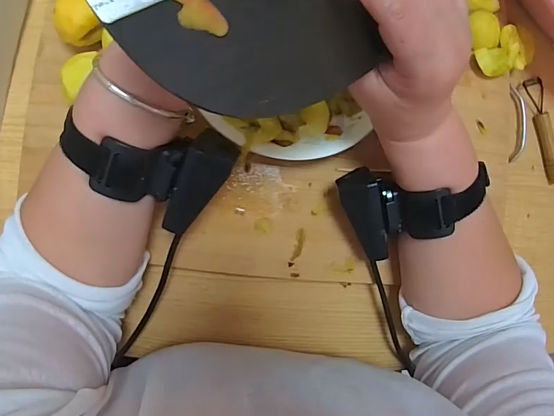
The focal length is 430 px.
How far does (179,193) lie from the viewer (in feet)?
0.875

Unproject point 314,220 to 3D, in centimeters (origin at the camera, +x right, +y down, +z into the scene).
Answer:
(3.1, 1.0, 35.7)

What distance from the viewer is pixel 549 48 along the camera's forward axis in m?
0.389

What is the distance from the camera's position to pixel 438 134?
26.9 cm

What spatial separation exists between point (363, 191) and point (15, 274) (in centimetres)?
25.1

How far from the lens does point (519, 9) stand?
1.232ft

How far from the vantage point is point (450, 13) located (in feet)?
0.700

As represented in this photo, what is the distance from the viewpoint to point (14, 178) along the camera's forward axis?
34.1 cm

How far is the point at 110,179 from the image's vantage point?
0.780 feet

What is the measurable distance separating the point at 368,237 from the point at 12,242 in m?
0.257

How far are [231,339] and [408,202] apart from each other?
19.2cm

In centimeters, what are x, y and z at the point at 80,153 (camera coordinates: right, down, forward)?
(-11.6, -3.1, 23.6)

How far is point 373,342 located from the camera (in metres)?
0.385

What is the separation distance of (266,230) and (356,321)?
0.120 m

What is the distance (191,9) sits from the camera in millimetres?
156

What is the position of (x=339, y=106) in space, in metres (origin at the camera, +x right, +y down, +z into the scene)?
(0.051, -0.081, 0.339)
